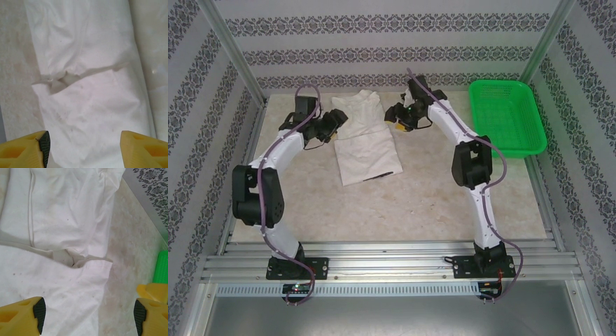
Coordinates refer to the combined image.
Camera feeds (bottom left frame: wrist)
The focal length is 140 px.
Operator: What left-right shift would put the TCP in line with the t-shirt at <66, 220>?
[1] 44 millimetres to the right
[2] 44 millimetres to the left
Robot: [2]
